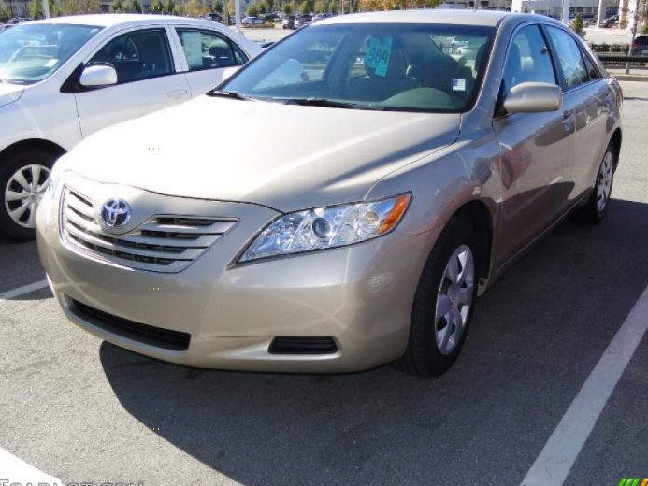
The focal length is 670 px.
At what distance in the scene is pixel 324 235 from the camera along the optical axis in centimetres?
263

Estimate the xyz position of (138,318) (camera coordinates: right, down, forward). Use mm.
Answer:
(-763, 310, 2763)

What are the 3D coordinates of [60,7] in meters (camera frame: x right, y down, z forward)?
(-24.78, -22.11, 63.04)

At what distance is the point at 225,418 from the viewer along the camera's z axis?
2.99 meters

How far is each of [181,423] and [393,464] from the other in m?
0.95

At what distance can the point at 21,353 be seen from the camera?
11.7ft

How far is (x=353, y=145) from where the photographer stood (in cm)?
307

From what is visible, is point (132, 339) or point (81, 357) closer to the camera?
point (132, 339)

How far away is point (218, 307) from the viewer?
103 inches

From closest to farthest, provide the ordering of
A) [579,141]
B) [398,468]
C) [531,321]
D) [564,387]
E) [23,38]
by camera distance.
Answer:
[398,468], [564,387], [531,321], [579,141], [23,38]

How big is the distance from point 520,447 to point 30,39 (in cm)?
544

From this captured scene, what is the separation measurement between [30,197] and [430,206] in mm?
3733

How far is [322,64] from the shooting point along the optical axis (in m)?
4.28

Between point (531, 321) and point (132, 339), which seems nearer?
point (132, 339)

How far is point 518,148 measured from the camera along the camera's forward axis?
3.70 meters

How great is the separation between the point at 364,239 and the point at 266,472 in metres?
0.99

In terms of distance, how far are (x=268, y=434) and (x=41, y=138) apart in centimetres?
356

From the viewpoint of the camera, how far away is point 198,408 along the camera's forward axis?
306 centimetres

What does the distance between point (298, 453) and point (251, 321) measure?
0.59m

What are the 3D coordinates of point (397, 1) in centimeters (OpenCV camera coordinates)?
(300, -979, 2692)

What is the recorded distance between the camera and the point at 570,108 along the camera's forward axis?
4542mm

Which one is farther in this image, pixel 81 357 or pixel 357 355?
pixel 81 357

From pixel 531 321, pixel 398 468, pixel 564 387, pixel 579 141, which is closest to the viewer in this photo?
pixel 398 468
